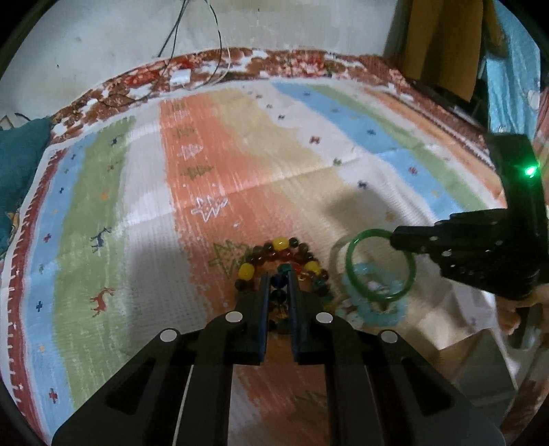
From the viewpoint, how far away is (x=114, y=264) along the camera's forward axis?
16.6 cm

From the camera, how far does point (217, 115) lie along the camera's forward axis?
0.362 metres

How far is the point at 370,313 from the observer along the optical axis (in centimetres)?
16.1

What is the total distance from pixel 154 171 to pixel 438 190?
45.6cm

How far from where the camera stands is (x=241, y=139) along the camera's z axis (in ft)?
1.027

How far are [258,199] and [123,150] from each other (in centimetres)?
28.3

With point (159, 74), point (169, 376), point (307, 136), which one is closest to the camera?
point (169, 376)

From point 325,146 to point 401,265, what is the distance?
0.216 m

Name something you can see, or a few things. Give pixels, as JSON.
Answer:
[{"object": "grey box", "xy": [480, 364]}, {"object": "light-blue bracelet", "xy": [377, 314]}, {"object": "green bangle", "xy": [350, 271]}]

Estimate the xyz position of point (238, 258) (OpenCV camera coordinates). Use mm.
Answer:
(-36, 29, 189)

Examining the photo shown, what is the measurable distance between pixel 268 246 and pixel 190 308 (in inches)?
3.37

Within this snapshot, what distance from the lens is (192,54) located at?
0.565 meters

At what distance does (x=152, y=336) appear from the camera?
13.3 cm

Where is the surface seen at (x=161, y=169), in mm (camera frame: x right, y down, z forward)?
(-164, -80, 256)

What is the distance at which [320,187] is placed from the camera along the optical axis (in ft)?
0.835

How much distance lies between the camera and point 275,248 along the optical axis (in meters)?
0.180

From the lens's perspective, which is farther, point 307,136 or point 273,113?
point 273,113

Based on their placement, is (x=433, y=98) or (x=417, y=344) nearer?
(x=417, y=344)
